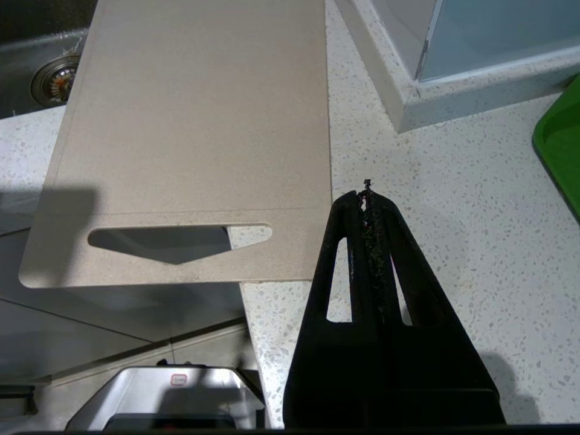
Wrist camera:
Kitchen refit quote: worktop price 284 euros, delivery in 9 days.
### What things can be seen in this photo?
There is a beige cutting board, a speckled white countertop, part of a metal sink with a drain, a green plastic item, and a black gripper.

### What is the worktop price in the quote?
284 euros

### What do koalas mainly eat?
Koalas mainly eat eucalyptus leaves.

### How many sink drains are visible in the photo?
One sink drain is visible.

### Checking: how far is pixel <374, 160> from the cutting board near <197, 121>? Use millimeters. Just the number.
170

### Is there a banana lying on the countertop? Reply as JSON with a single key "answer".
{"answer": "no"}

